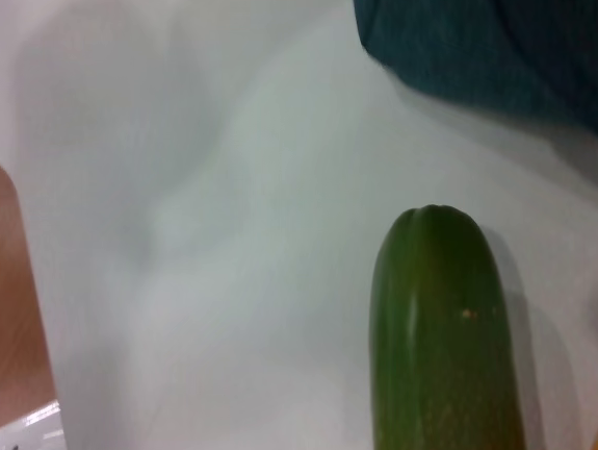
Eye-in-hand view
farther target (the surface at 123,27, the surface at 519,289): the surface at 123,27
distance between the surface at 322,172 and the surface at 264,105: 5 cm
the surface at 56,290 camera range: 32 cm
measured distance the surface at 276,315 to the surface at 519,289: 11 cm
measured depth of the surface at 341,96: 31 cm
